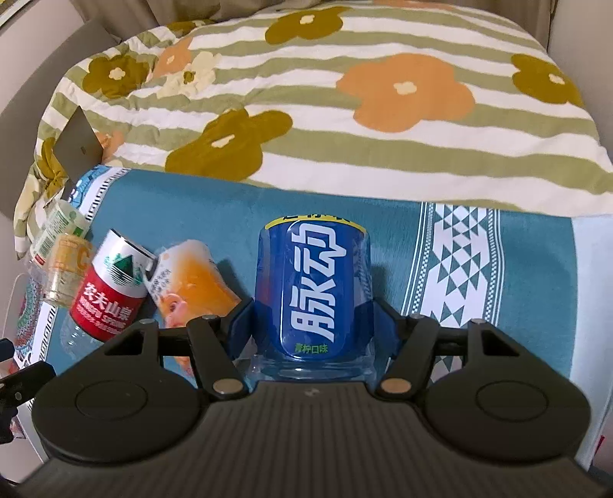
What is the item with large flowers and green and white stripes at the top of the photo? It is a piece of patterned fabric.
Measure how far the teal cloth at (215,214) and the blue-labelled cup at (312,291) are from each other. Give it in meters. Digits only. 0.170
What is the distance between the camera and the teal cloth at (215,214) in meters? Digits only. 0.253
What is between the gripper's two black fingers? A blue-labelled drink container
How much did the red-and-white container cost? Can't tell from the photo
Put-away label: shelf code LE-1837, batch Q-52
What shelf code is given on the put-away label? The shelf code is LE-1837.
